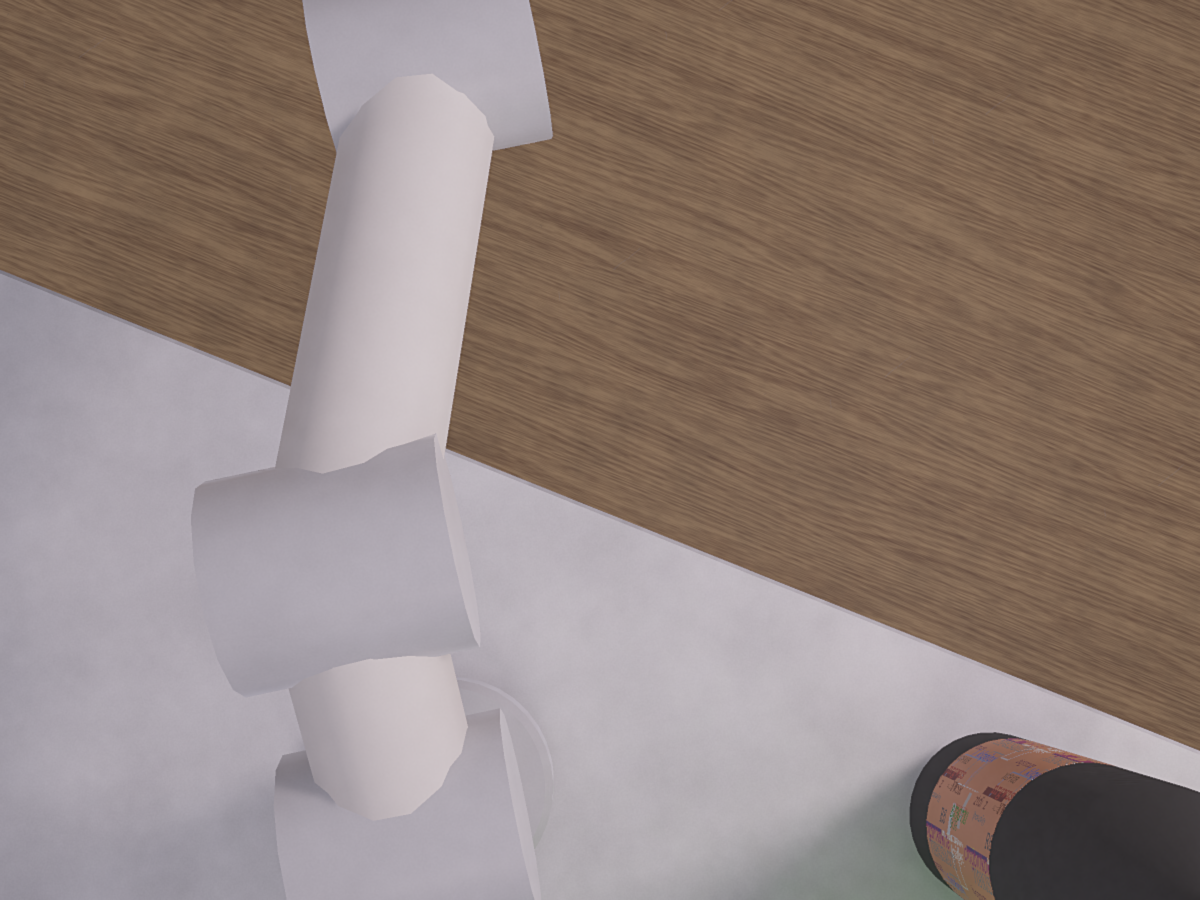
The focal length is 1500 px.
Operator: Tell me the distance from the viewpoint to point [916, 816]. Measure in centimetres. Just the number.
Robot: 77.8
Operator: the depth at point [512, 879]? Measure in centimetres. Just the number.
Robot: 57.3
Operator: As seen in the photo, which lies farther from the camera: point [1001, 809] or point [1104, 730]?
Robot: point [1104, 730]
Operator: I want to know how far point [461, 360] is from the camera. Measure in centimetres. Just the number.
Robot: 173.4
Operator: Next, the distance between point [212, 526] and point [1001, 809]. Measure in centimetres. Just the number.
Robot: 35.4
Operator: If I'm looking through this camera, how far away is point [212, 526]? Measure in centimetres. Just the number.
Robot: 54.0
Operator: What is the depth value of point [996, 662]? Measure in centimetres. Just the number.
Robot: 170.7
